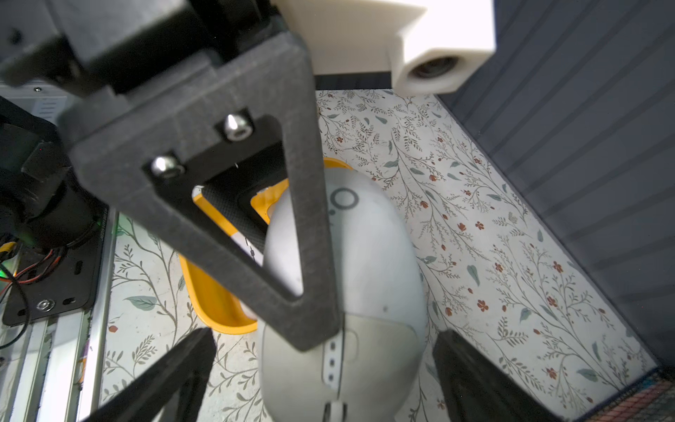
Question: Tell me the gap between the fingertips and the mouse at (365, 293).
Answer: Approximately 3.1 centimetres.

